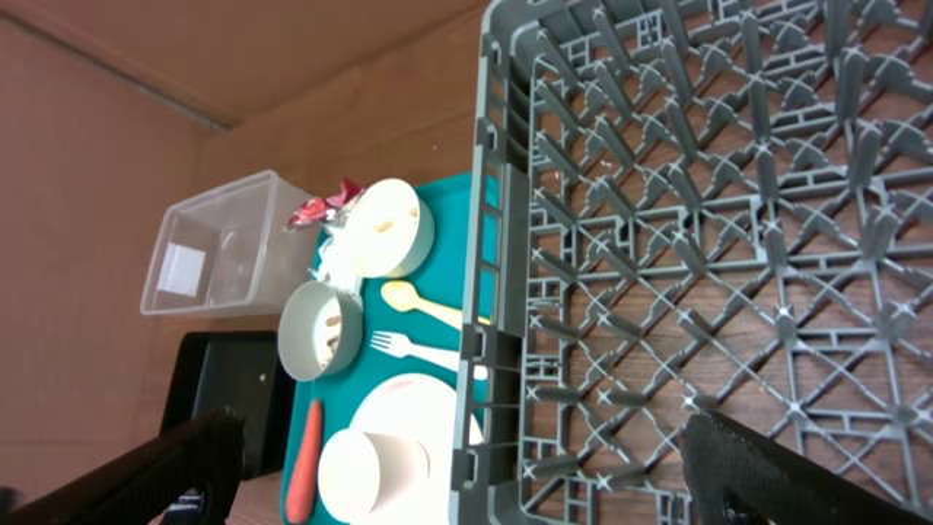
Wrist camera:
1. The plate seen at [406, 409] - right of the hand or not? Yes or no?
No
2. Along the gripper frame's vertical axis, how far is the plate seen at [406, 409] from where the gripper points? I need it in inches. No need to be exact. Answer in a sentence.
Move the gripper 11 inches down.
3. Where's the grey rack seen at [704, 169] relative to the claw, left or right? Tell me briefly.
Right, judging by the image.
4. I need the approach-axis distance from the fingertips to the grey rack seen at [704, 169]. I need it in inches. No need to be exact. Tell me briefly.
Close to 13 inches.
